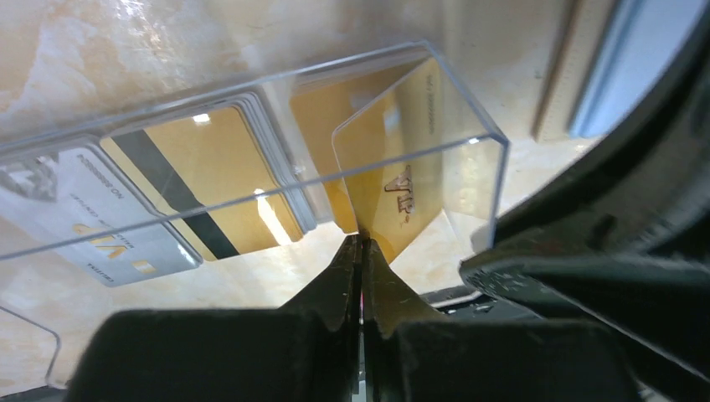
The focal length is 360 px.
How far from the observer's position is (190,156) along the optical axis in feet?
0.481

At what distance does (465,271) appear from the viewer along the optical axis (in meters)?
0.140

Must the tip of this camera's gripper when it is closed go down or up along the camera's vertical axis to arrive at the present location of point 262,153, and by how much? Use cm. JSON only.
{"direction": "up", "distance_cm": 3.9}

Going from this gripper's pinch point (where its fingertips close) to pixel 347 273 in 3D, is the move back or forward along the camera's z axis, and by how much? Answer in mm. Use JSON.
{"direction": "back", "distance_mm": 48}

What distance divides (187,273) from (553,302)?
197 millimetres

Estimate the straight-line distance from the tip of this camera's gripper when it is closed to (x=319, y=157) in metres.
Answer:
0.042

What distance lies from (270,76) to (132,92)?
51 mm

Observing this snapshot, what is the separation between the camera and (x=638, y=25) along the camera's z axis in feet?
0.436

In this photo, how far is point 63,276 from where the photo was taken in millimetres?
203

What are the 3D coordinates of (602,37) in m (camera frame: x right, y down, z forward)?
(0.094, -0.064, 0.139)

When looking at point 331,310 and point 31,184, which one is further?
point 31,184

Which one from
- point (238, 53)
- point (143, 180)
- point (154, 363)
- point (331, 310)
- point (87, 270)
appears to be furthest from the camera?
point (87, 270)

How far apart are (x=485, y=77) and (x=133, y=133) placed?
14.2cm

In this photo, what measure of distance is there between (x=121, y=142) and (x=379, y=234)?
0.107 meters

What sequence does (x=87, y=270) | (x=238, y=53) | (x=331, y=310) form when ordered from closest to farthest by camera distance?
(x=331, y=310) → (x=238, y=53) → (x=87, y=270)

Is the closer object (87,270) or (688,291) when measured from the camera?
(688,291)

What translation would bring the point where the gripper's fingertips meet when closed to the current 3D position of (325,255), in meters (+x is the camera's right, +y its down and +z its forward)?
(-0.023, 0.015, 0.079)

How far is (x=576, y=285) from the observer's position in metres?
0.103

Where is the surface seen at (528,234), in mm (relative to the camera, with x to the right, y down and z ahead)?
(50, 10, 108)

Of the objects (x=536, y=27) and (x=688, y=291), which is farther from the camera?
(x=536, y=27)

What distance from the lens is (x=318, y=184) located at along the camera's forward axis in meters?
0.181

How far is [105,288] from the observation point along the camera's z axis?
21.7cm

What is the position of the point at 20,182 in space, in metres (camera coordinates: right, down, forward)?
(-0.145, -0.008, 0.152)

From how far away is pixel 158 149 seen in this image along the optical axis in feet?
0.467

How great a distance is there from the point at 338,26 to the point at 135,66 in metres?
0.073

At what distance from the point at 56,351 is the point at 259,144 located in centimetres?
25.3

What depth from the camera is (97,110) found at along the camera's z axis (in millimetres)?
135
